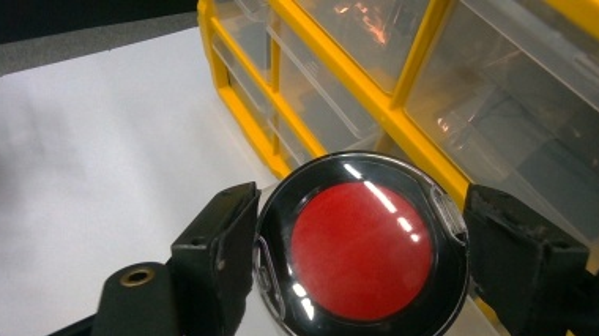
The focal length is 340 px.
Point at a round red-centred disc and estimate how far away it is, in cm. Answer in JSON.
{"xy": [360, 253], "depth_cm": 7.9}
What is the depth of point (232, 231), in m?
0.074
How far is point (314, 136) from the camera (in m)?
0.281
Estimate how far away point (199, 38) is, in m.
0.501
